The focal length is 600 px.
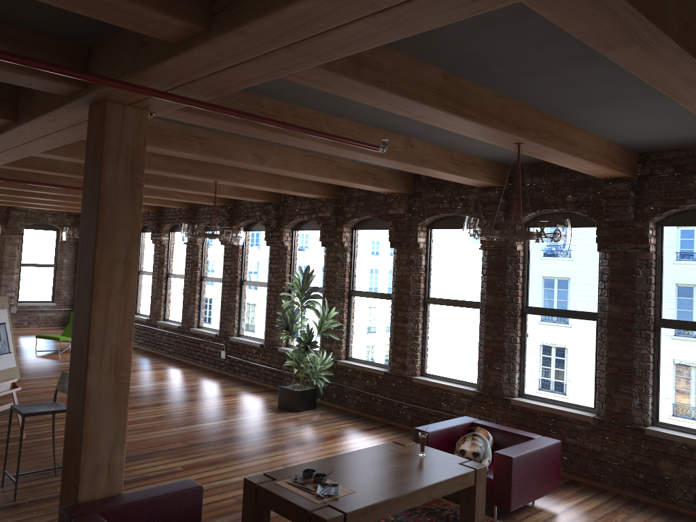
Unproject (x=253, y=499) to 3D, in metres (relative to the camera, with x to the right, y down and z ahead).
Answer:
(-0.67, 1.87, 4.24)

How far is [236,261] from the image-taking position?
11281mm

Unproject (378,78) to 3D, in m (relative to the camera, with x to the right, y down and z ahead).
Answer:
(0.17, -0.88, 3.42)

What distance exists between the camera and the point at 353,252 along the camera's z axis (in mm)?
9206

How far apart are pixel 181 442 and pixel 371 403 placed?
273 centimetres

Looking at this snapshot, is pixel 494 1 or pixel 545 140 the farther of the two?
pixel 545 140

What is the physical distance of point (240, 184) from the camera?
8036mm

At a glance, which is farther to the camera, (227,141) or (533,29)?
(227,141)

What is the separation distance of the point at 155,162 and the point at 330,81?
441 centimetres

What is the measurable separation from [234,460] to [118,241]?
11.3 ft

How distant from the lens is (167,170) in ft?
23.8

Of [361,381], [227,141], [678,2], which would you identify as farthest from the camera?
[361,381]

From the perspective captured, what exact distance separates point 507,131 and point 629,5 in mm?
2138

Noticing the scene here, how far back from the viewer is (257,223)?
1106cm

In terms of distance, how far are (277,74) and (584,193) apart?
4.40 meters

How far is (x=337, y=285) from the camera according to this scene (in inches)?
361

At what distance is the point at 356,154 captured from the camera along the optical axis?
215 inches

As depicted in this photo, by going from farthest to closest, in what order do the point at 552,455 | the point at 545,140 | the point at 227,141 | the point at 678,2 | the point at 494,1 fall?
the point at 227,141 > the point at 552,455 > the point at 545,140 > the point at 678,2 > the point at 494,1

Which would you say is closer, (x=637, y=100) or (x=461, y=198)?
(x=637, y=100)

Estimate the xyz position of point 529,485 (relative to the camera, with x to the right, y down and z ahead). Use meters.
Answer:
(1.57, 2.17, 5.18)

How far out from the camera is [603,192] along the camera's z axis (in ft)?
20.0

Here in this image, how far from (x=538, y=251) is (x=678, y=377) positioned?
1.94 meters

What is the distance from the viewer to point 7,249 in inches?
617
